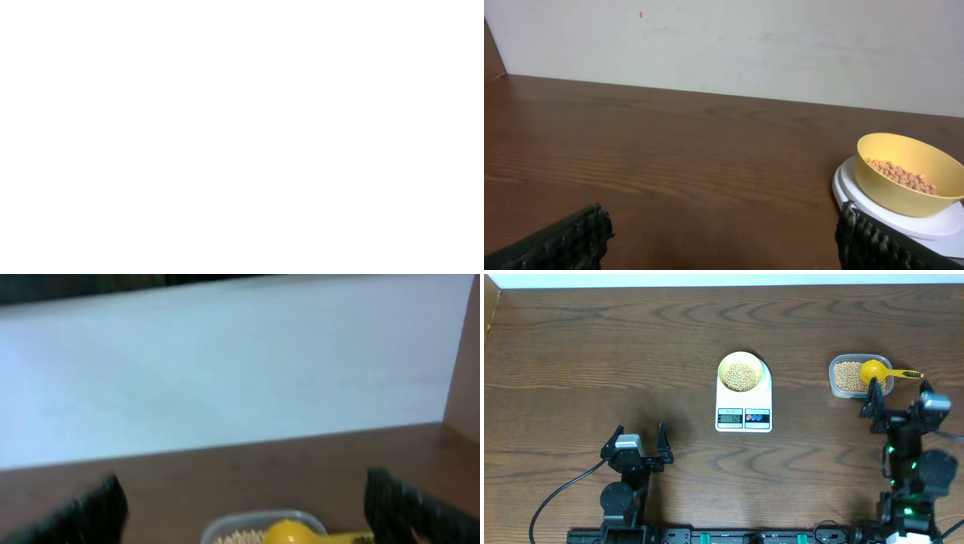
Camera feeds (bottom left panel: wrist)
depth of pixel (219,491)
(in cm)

48.8

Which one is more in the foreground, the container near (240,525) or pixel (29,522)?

container near (240,525)

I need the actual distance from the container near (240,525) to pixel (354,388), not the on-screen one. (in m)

0.431

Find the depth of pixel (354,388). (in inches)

23.1

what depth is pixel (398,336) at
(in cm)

54.4

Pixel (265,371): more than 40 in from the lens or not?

No

